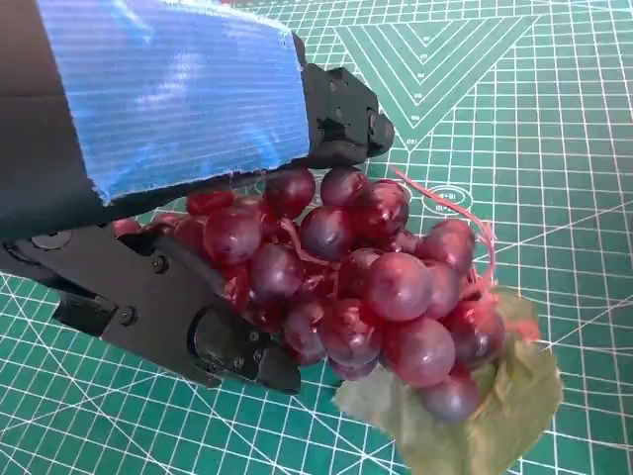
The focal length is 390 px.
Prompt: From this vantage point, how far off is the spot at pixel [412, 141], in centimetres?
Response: 22.2 cm

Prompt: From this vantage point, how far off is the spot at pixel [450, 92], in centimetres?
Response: 23.8 cm

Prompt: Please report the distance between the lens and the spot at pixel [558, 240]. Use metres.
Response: 0.173 m

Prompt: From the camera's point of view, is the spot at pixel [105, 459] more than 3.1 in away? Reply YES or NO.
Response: YES

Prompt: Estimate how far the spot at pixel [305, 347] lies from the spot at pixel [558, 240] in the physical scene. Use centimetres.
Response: 12.7 cm

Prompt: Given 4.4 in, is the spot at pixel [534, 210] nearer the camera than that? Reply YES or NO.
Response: NO

